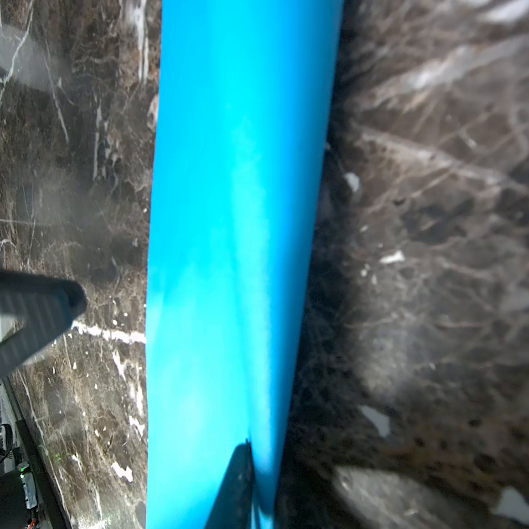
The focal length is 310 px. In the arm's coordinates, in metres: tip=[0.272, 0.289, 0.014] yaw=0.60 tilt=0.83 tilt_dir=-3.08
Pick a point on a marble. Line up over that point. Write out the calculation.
Marble: at (72, 55)
Spot straight below the gripper: (274, 446)
Error right in the picture ≈ -0.166 m
Error up in the picture ≈ 0.174 m
Picture right, in the arm's axes = (cos(yaw), sin(yaw)) = (cos(0.60), sin(0.60)) = (0.825, 0.565)
Picture up, in the arm's axes = (-sin(yaw), cos(yaw)) = (-0.565, 0.825)
Move = error right * picture right + error up * picture up = -0.166 * (0.825, 0.565) + 0.174 * (-0.565, 0.825) = (-0.235, 0.050) m
Goal = tip + move = (0.272, 0.289) + (-0.235, 0.050) = (0.037, 0.339) m
Length of the move = sqrt((-0.235)^2 + 0.050^2) = 0.240 m
Lined up already (within 0.02 m)? 0.240 >= 0.02, so no
